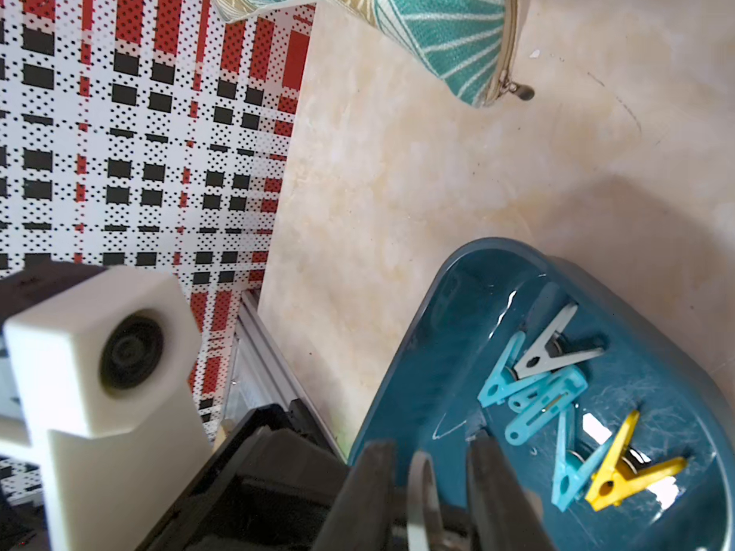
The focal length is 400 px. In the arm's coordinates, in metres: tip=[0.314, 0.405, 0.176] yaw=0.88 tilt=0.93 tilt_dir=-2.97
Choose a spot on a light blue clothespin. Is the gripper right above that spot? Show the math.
Light blue clothespin: pixel (571, 470)
Going straight down, the gripper lands at: (659, 375)
Error right in the picture ≈ -0.044 m
Error up in the picture ≈ -0.055 m
Picture right, in the arm's axes = (cos(yaw), sin(yaw)) = (cos(0.88), sin(0.88)) = (0.637, 0.771)
Picture up, in the arm's axes = (-sin(yaw), cos(yaw)) = (-0.771, 0.637)
Move = error right × picture right + error up × picture up = -0.044 × (0.637, 0.771) + (-0.055) × (-0.771, 0.637) = (0.014, -0.069) m
New position = tip + move = (0.314, 0.405) + (0.014, -0.069) = (0.328, 0.336) m
Length of the move = √(0.014² + (-0.069)²) = 0.070 m
Lined up (within 0.02 m)? 0.070 ≥ 0.02, so no
